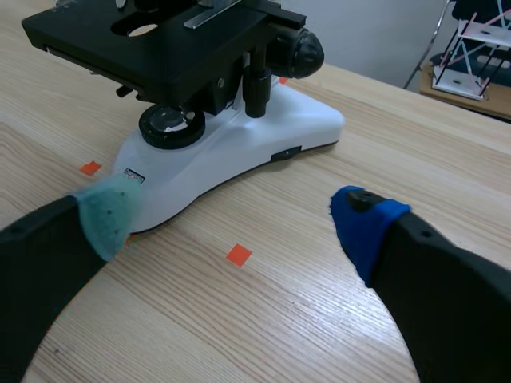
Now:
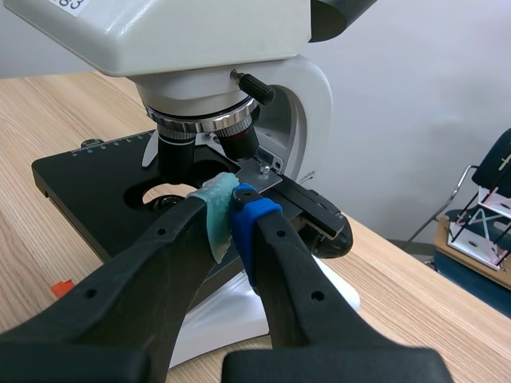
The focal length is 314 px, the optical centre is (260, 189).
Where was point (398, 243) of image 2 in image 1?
hidden
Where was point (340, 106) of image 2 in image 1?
out of view
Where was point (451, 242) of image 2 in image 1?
[435, 85]
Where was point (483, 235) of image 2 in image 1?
[466, 71]
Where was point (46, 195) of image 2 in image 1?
[45, 47]
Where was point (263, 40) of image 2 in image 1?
out of view
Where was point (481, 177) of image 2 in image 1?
[461, 9]
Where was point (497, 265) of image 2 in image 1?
[481, 95]
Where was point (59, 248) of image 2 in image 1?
[73, 141]
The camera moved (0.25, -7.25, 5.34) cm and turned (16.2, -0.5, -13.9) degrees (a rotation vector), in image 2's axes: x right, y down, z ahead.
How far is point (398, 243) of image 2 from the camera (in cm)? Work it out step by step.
Match in image 1: hidden, so can't triangulate
Estimated depth ≈ 142.9 cm
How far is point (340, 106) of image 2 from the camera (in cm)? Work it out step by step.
Match in image 1: out of view, so can't triangulate
Estimated depth ≈ 117.1 cm
